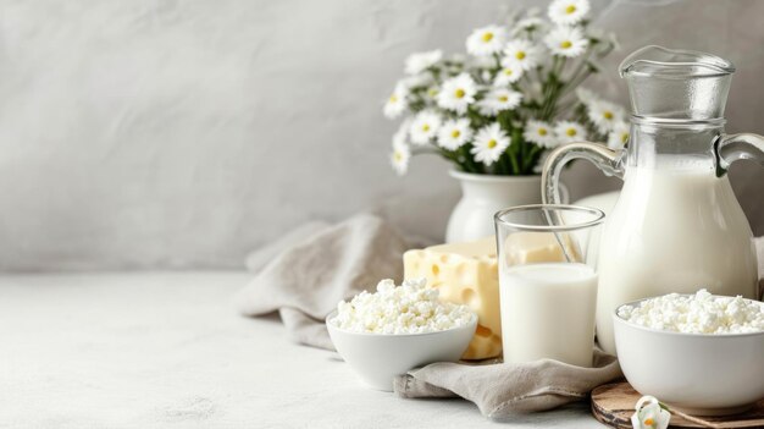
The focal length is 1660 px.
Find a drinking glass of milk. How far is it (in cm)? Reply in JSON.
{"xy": [548, 281], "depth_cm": 124.1}
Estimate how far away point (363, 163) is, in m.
1.701
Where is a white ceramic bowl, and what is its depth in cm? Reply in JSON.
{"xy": [397, 351], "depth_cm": 125.5}
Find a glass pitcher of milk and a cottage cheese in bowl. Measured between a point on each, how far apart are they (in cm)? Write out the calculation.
Glass pitcher of milk: at (671, 186), depth ≈ 124.5 cm
Cottage cheese in bowl: at (398, 330), depth ≈ 125.7 cm
Gap in the image plane ≈ 23.1 cm
Depth gap = 125.7 − 124.5 = 1.2 cm
Distance = √(gap in the image plane² + depth gap²) = √(23.1² + 1.2²) = 23.1 cm
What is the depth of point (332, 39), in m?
1.674
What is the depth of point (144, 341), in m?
1.433
